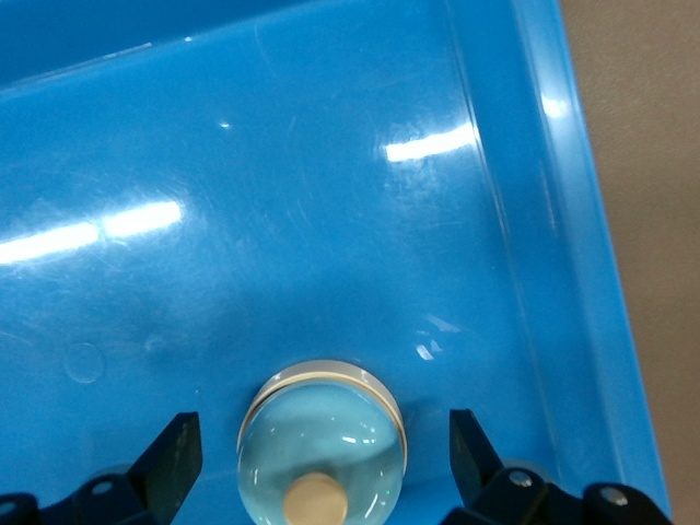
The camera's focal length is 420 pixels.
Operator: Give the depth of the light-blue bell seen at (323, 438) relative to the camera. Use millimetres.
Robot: 136 millimetres
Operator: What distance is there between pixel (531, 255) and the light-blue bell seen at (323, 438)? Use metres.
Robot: 0.096 metres
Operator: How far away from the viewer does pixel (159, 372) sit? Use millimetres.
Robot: 166 millimetres
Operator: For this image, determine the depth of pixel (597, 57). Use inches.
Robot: 6.3 inches
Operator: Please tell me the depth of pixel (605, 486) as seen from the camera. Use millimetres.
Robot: 99 millimetres
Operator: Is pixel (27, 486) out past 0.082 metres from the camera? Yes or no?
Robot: yes
